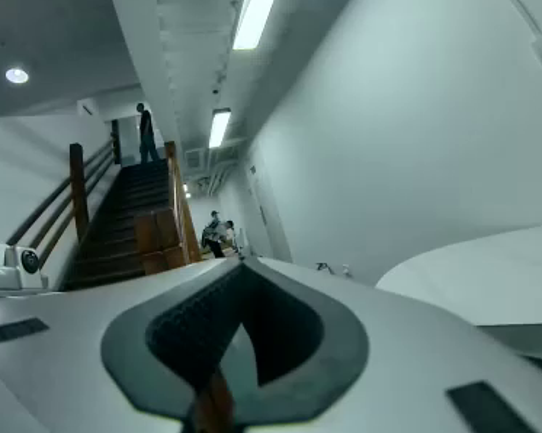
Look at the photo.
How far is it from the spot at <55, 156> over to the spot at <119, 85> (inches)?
About 138.7 in apart.
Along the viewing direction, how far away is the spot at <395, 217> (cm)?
129.9 cm or so.
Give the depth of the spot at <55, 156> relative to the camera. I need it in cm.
Its depth is about 194.1 cm.
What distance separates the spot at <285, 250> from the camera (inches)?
The depth is 131.9 in.
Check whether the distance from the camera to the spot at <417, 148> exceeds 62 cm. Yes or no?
Yes
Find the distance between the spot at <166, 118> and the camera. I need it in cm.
I'd say 203.9 cm.
